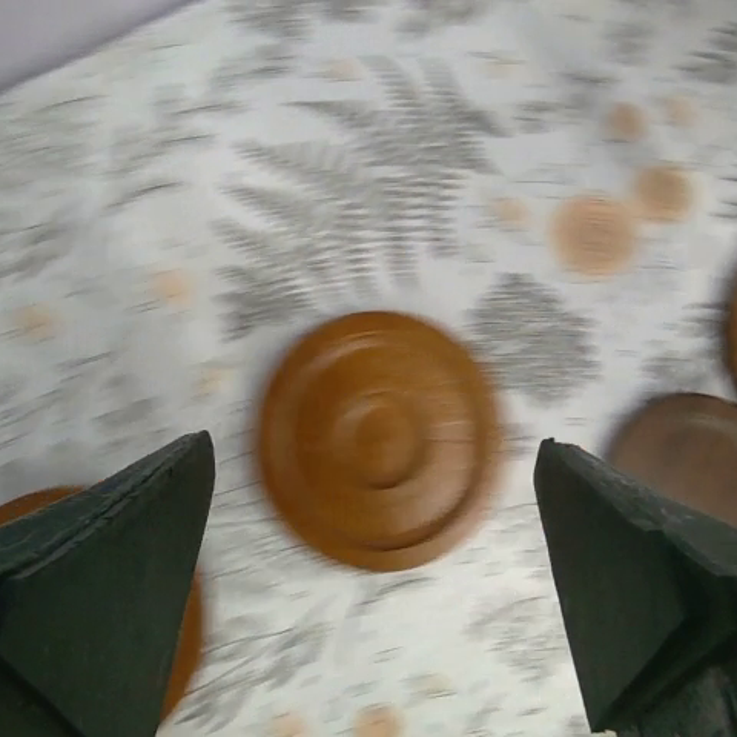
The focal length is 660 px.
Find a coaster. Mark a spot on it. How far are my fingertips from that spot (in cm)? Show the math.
Where the fingertips would meet: pixel (374, 459), depth ≈ 14.9 cm
Coaster: pixel (378, 415), depth ≈ 28.2 cm
Forward = object depth - fingertip depth = 28.2 - 14.9 = 13.3 cm
Right of the fingertips ≈ 0.0 cm
Down from the fingertips ≈ -0.2 cm
Distance = √(forward² + right² + down²) = √(13.3² + 0.0² + (-0.2)²) = 13.3 cm
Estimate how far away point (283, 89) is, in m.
0.30
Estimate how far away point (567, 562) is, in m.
0.12
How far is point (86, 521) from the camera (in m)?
0.09
